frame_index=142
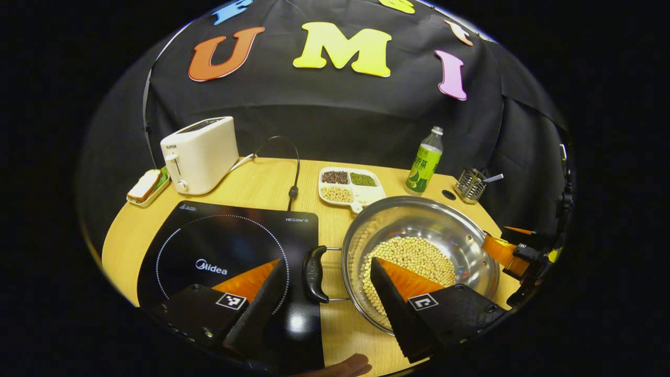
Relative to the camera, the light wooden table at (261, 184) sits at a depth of 367 mm.
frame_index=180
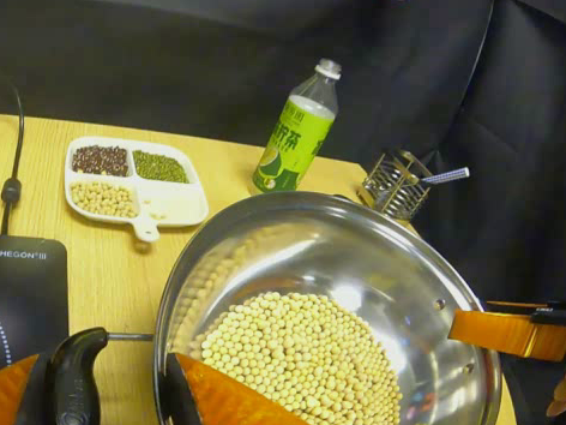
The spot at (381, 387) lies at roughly 238 mm from the camera.
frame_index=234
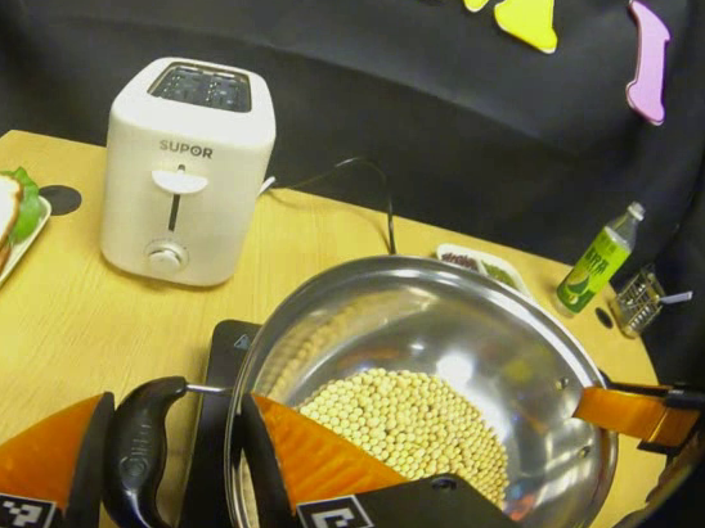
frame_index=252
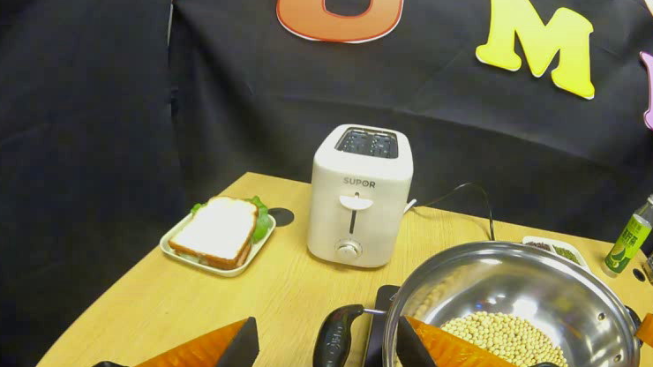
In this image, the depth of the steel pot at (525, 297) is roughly 212 mm.
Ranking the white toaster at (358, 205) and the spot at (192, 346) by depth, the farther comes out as the white toaster at (358, 205).
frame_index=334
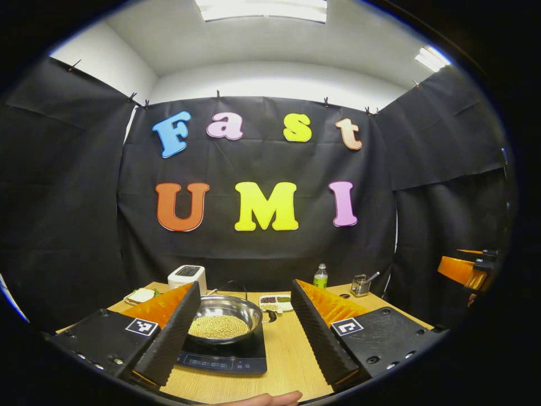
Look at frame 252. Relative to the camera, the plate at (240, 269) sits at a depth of 308 mm.
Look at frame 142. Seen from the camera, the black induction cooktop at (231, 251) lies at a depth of 164 mm.
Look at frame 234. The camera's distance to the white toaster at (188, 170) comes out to 239 mm.
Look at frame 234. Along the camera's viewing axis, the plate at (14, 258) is 229 mm out.
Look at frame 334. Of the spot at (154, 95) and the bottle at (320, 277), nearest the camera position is the bottle at (320, 277).
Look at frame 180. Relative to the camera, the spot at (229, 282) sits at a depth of 223 mm.
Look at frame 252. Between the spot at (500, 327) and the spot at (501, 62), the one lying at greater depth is the spot at (501, 62).
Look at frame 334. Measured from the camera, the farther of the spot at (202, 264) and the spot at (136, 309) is the spot at (202, 264).
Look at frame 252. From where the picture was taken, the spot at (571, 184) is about 514 mm away.
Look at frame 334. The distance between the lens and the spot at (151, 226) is 824 mm.
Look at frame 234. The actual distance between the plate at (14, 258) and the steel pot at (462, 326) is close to 329 mm.
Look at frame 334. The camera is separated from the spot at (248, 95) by 1118 mm.
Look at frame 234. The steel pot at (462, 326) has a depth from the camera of 272 mm.
